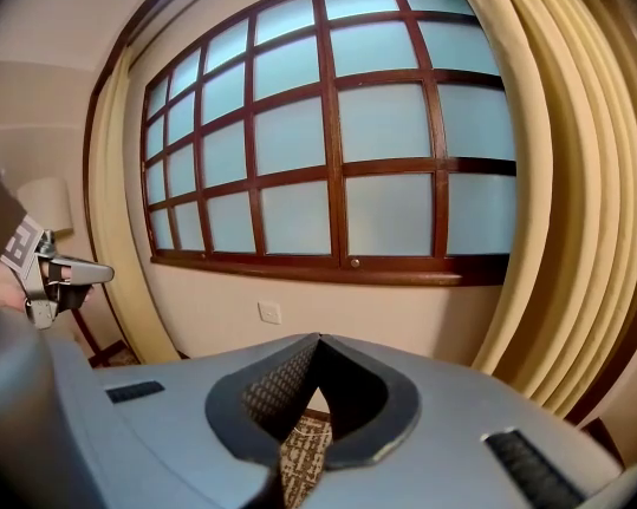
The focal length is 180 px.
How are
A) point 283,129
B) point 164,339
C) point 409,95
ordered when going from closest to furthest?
1. point 409,95
2. point 283,129
3. point 164,339

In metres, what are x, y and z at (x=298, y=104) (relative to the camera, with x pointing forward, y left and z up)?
(0.425, 0.061, 0.444)

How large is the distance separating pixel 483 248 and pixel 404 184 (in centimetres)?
29.4

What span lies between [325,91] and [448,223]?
19.83 inches

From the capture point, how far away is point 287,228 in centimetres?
55.5

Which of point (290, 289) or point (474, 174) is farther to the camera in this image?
point (290, 289)

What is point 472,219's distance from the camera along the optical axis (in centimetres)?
38.4

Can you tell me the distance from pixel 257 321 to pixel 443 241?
2.395 feet

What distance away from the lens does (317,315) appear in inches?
23.73

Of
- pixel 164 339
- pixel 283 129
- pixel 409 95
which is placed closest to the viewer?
pixel 409 95

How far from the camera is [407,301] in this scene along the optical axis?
49.4 cm

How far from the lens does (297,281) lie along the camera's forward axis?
58.5cm

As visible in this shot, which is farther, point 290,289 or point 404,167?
point 290,289

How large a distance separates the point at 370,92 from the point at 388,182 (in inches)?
10.18

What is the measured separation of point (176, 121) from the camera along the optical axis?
57.0 centimetres

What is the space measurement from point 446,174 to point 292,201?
437 mm

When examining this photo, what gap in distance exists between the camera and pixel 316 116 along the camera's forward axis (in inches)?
16.71

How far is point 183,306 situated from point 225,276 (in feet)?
1.651

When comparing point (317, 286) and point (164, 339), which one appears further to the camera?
point (164, 339)

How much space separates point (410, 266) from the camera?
466mm

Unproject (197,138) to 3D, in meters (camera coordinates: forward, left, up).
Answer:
(0.560, 0.496, 0.464)

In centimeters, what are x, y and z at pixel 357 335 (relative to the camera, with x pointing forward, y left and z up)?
(58.1, -13.2, -28.1)

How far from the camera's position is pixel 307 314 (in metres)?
0.614
